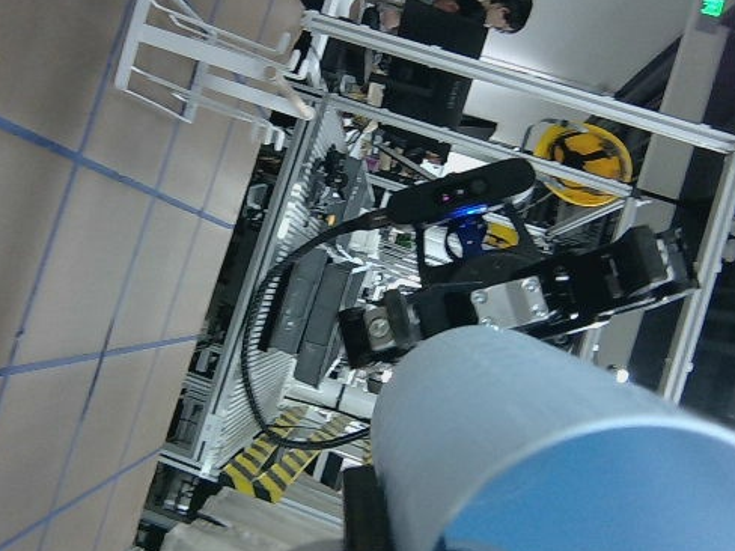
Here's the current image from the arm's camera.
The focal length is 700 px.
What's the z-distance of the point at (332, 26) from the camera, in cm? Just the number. 112
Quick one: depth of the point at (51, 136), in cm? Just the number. 56
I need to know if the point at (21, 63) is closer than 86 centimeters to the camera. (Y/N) Y.
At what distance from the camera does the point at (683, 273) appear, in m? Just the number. 0.42
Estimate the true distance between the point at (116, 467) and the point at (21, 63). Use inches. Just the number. 23
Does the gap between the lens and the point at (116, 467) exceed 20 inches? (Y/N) Y.
